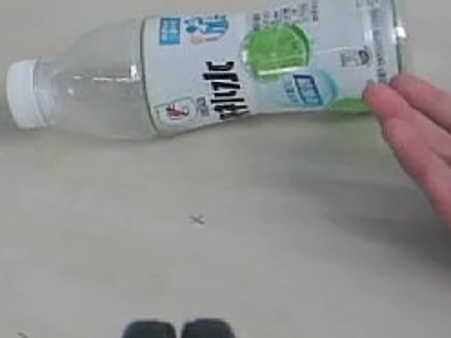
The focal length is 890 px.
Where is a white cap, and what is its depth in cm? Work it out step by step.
Pixel: (28, 117)
Opposite edges: (19, 60), (30, 128)
Size in the image = √((30 - 19)² + (128 - 60)²) = 69 px
Actual size ≈ 4.1 cm
Distance = focal length · actual size / size in the image = 890 · 4.1 / 69 = 52.9 cm
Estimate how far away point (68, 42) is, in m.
0.63
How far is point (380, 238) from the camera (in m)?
0.44
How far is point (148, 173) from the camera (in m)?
0.51
